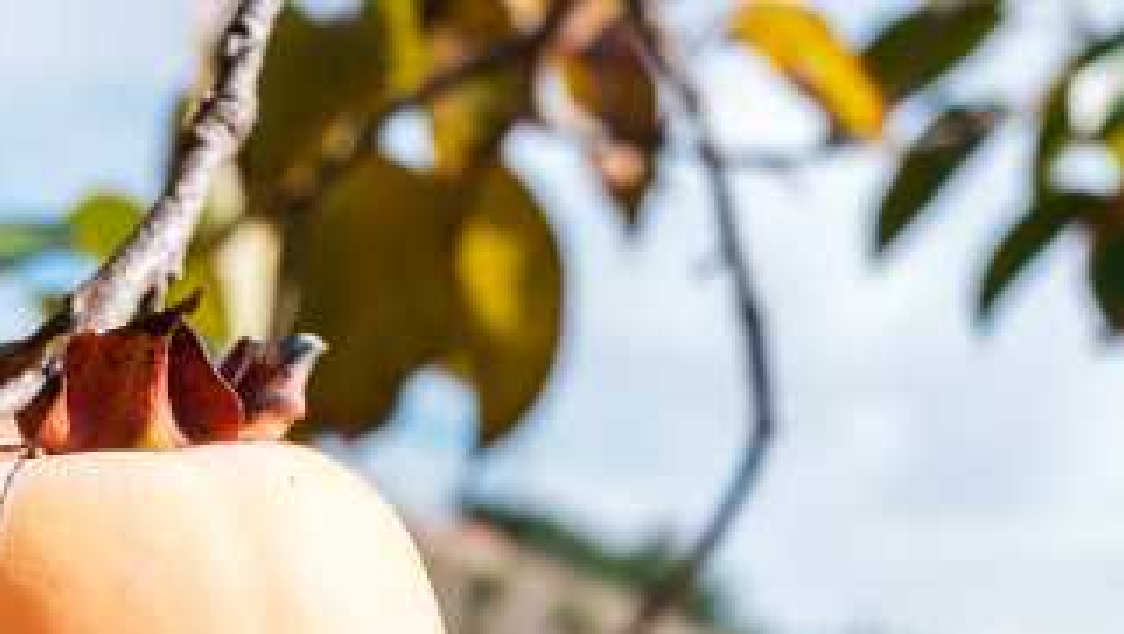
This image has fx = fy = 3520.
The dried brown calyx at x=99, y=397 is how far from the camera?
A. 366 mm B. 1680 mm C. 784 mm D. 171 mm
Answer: A
